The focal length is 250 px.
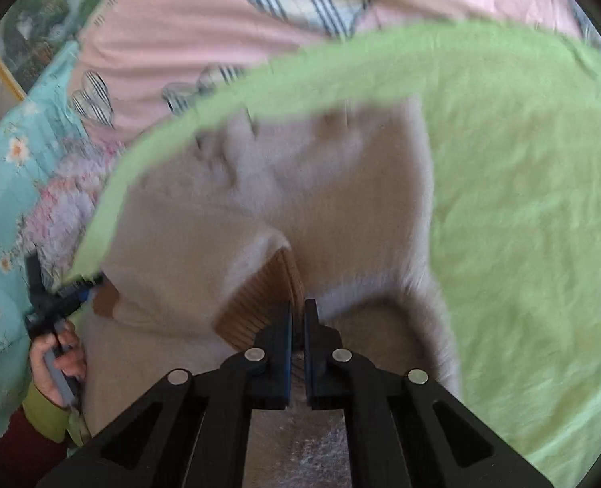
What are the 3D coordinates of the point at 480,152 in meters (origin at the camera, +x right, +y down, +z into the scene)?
(0.143, -0.072, 0.147)

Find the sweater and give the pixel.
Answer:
(337, 188)

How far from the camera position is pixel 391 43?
9.53 inches

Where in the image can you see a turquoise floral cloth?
(5, 188)

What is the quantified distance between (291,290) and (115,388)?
26.5 cm

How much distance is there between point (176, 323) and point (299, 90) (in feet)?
1.035

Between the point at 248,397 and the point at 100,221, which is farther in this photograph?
the point at 100,221

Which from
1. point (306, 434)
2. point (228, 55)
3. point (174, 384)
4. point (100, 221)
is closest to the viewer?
point (174, 384)

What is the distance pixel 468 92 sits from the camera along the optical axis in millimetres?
171

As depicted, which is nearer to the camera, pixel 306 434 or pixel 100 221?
pixel 306 434

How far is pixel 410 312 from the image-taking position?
113 mm

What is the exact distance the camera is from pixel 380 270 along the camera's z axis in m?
0.124

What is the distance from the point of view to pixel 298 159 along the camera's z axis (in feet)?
0.720

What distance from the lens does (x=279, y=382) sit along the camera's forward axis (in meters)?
0.070

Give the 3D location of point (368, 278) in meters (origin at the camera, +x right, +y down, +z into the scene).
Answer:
(0.036, 0.018, 0.126)

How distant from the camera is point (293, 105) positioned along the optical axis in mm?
282

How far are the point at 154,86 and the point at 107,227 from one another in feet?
1.038

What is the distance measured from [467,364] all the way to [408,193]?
0.106 m

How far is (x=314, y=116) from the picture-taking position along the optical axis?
252 mm
